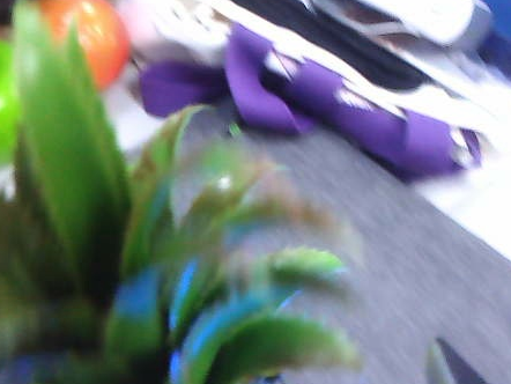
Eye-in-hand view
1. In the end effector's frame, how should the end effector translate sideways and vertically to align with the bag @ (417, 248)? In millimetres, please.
97 right, 147 down
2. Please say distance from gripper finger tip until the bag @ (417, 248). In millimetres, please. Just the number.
263
